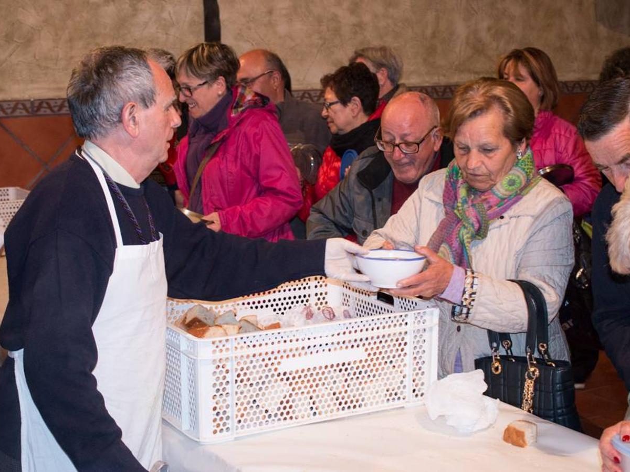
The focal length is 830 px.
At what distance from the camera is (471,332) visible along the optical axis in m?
2.37

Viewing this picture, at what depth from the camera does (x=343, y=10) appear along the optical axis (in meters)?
6.13

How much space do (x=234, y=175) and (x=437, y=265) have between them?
4.85 ft

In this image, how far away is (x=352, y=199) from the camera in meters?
3.16

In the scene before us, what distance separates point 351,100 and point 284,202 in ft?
2.81

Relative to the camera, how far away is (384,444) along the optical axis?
1841 millimetres

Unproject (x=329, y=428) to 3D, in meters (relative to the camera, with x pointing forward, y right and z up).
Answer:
(1.91, 0.03, -0.44)

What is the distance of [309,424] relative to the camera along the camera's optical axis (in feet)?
6.31

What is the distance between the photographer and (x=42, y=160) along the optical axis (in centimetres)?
565

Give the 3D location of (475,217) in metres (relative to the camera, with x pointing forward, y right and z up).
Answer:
(2.39, 0.46, 0.05)

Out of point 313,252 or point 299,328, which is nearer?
point 299,328

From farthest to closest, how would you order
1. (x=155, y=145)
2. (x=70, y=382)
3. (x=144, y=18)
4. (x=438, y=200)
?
(x=144, y=18), (x=438, y=200), (x=155, y=145), (x=70, y=382)

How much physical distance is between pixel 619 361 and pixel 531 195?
0.52 metres

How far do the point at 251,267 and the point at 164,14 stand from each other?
12.8 feet

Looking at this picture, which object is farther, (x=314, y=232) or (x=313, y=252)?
(x=314, y=232)

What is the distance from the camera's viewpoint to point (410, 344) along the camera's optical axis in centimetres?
200

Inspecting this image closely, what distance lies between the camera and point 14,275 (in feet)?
5.66

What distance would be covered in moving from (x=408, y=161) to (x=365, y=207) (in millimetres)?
253

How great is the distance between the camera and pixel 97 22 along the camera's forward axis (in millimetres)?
5468

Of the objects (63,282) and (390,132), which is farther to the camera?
(390,132)

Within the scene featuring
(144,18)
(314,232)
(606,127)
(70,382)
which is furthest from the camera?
(144,18)

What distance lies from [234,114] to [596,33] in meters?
4.75

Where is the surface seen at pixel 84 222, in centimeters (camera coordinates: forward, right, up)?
(163, -45, 3)
